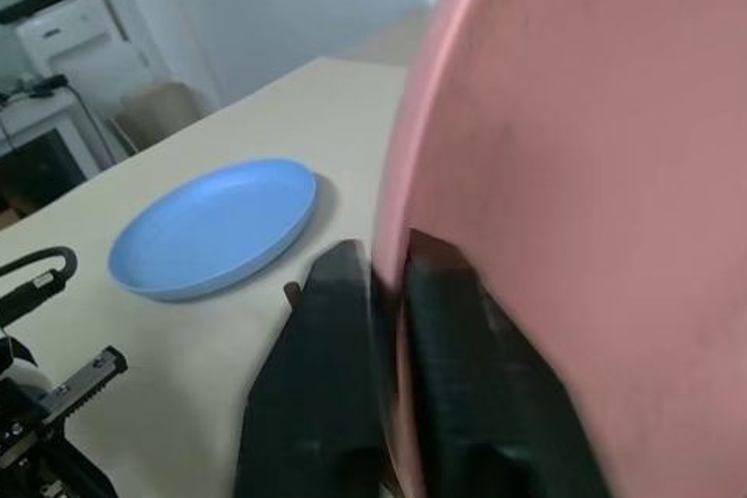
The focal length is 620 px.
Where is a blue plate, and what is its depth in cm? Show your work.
Location: (161, 258)
Edges: (116, 280), (315, 180)
Span in the image = sqrt((315 - 116)**2 + (280 - 180)**2) = 223 px
True span ~ 19.1 cm
Distance = focal length * true span / span in the image = 620 * 19.1 / 223 = 53.1 cm
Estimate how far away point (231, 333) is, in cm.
43.1
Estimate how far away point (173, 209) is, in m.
0.610
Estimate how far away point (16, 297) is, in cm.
26.2
